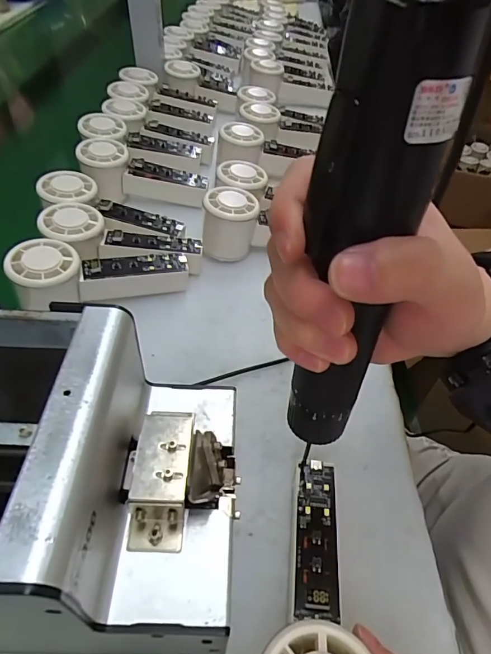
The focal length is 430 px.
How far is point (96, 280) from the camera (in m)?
0.361
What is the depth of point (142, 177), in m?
0.489
